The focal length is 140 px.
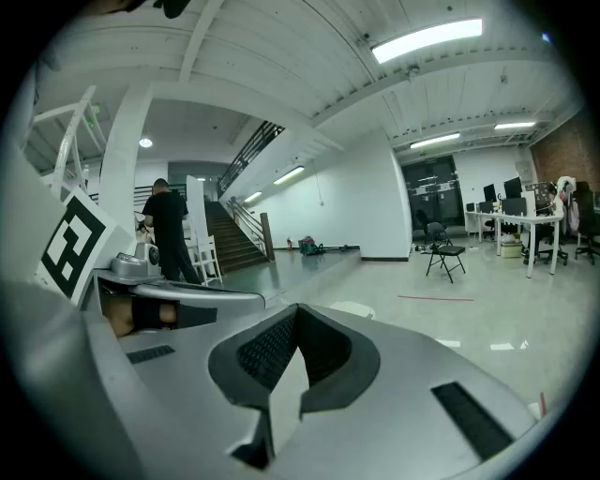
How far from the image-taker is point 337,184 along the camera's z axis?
10.858ft

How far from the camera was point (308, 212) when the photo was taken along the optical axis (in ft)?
13.377

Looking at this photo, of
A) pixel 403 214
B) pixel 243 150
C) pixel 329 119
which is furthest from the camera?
pixel 243 150

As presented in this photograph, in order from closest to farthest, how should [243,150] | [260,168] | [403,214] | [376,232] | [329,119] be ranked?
[329,119]
[403,214]
[376,232]
[260,168]
[243,150]

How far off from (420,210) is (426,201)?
1.691 feet

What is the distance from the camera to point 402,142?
251.4cm

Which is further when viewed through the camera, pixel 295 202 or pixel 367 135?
pixel 295 202

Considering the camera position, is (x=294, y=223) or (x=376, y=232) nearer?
(x=376, y=232)

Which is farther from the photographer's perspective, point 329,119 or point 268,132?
point 268,132

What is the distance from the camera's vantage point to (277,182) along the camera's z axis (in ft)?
13.079

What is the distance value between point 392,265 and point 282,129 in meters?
3.705

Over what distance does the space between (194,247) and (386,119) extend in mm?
4471

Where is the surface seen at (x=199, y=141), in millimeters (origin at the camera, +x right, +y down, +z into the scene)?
(-4599, -4480, 4910)

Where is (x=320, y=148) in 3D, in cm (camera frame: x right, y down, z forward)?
(49.8, -219.1, 308.1)

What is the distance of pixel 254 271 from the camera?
2703mm

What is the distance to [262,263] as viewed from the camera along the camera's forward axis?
334.7 centimetres

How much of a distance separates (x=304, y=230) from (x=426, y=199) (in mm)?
3973

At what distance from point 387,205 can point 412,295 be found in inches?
74.61

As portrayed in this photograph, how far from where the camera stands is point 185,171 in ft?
17.181

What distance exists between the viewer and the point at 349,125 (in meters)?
2.264

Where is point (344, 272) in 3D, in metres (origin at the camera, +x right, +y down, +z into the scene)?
(0.834, 0.626, 2.528)

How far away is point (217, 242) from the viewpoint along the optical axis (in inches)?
139.19

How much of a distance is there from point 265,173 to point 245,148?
4.671 ft
